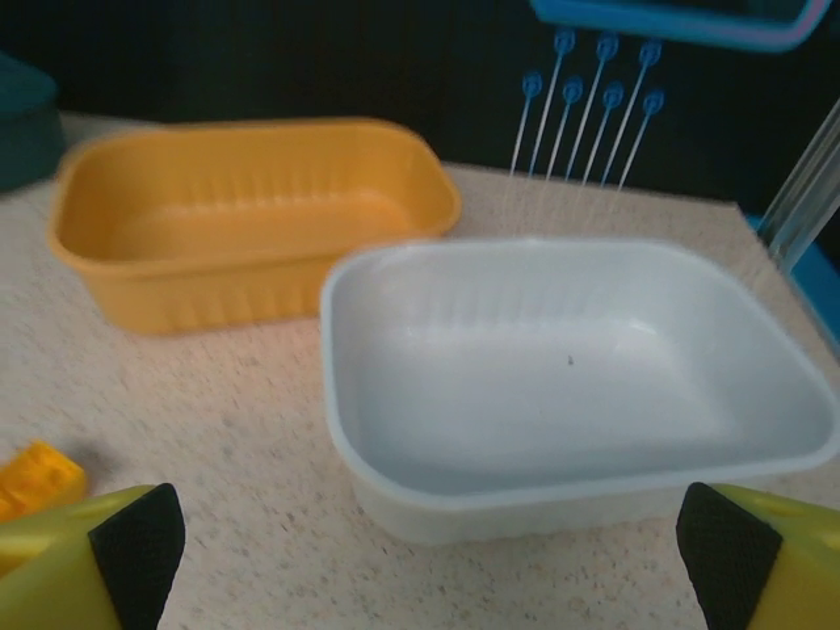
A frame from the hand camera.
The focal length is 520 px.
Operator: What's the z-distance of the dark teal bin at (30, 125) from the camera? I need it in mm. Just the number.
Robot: 392
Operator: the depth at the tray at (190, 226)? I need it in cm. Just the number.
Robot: 39.3
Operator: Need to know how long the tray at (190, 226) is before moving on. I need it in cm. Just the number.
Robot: 23.7
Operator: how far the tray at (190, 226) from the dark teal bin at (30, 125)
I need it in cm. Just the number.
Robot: 14.7
